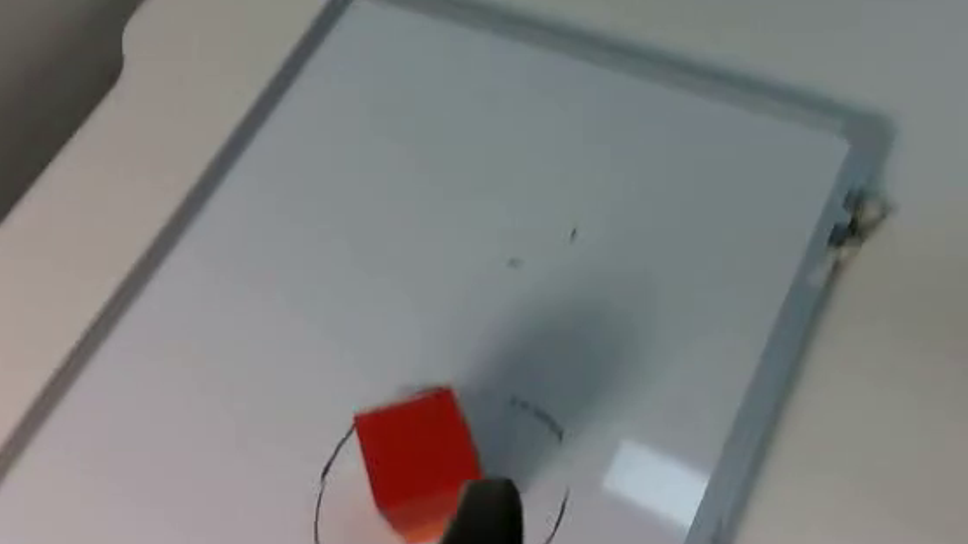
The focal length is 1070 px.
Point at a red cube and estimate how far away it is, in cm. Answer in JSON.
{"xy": [415, 442], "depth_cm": 49.1}
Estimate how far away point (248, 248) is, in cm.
67.8
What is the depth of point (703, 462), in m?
0.575
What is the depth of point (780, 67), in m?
0.711
